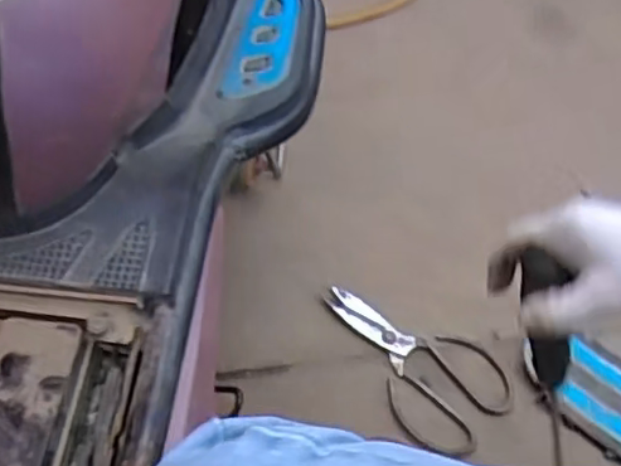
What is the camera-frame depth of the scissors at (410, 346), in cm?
71.7
